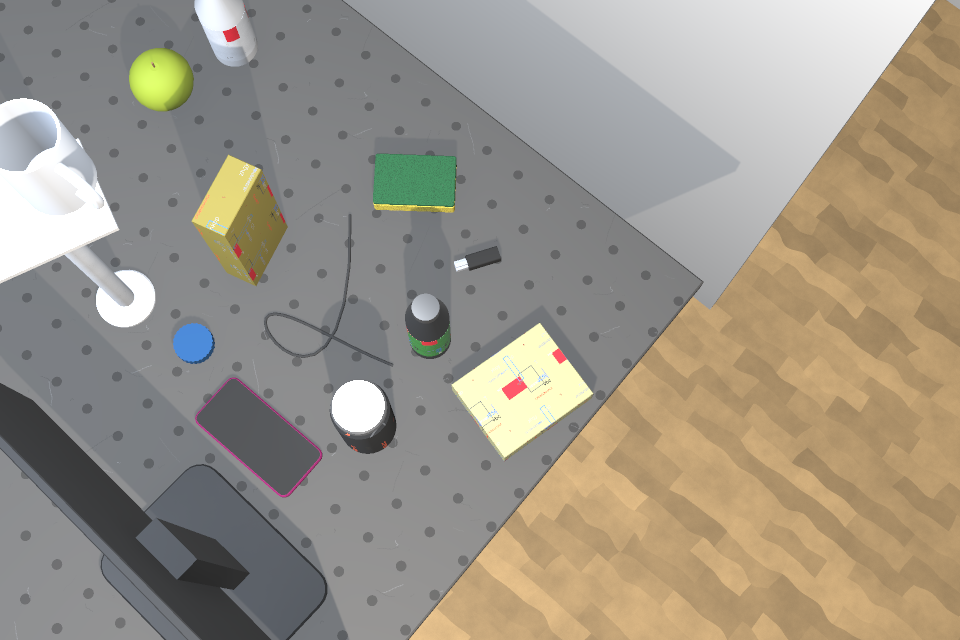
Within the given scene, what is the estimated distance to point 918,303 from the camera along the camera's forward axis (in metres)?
2.393

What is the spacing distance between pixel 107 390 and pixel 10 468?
139mm

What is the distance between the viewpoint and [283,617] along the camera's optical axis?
1363mm

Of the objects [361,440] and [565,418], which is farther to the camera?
[565,418]

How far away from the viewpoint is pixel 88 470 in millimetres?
1246

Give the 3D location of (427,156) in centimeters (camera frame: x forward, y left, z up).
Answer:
(148.1, 6.3, 19.8)

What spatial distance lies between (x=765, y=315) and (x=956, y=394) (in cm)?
39.0

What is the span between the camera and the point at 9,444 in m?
1.007

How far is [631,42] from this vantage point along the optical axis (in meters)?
1.734

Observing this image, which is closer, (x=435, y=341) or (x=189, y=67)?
(x=435, y=341)

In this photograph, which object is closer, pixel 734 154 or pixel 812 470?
pixel 734 154

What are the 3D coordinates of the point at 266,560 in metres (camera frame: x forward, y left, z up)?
(1.378, 0.240, -0.270)

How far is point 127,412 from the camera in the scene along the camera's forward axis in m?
1.429

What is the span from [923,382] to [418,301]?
1395 millimetres

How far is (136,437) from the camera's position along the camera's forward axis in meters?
1.422

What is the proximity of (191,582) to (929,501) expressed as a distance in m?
1.587

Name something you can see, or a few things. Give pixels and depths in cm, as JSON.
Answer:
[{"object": "jar", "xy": [363, 416], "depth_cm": 129.4}, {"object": "mug", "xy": [32, 147], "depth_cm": 114.9}]

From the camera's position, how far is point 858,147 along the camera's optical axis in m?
2.473
